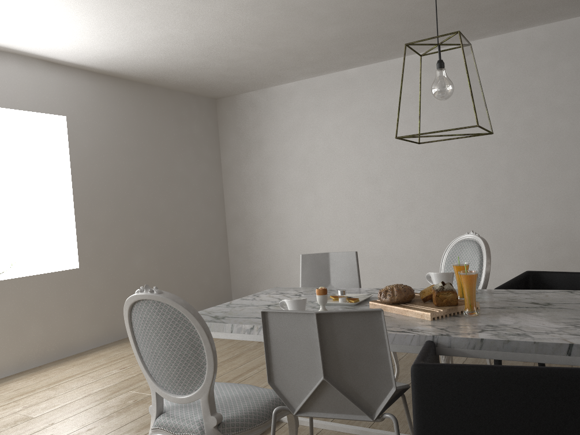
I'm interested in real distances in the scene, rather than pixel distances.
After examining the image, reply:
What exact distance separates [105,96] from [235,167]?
172 cm

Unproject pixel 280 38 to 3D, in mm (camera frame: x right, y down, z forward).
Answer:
(-72, -1404, 4011)

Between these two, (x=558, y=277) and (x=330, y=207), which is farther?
(x=330, y=207)

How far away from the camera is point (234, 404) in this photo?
1.73 metres

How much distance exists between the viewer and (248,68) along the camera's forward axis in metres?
4.79

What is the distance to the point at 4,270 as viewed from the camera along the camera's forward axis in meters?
4.13

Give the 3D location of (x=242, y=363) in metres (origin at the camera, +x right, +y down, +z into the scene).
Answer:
(-0.33, 1.00, 3.51)

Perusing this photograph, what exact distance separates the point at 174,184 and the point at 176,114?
750 mm

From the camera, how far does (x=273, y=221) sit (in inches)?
222

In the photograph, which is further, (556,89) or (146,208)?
(146,208)

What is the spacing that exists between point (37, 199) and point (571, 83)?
14.9ft

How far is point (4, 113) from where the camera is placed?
3952mm

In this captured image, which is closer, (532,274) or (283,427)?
(283,427)

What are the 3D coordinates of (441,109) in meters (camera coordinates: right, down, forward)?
(1.37, -0.98, 4.64)

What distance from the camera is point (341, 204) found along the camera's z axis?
5202 millimetres

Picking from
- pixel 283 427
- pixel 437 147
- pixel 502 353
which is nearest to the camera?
pixel 502 353

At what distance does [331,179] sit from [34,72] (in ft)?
9.26

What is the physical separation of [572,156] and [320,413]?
3581 mm

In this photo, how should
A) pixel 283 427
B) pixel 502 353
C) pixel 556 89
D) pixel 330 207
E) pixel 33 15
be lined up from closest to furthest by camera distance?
1. pixel 502 353
2. pixel 283 427
3. pixel 33 15
4. pixel 556 89
5. pixel 330 207

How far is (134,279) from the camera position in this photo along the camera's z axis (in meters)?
4.75

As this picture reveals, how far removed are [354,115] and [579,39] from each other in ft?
6.52

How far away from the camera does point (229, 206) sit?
5.93 m

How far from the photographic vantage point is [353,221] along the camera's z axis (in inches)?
203
